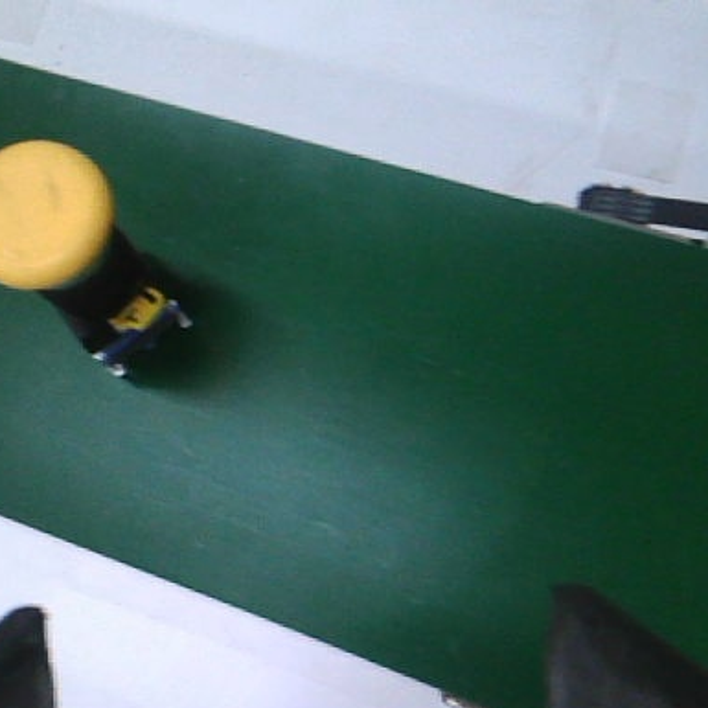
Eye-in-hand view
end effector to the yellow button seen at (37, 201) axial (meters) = 0.116
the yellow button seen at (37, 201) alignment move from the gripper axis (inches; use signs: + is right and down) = -2.5, -1.7
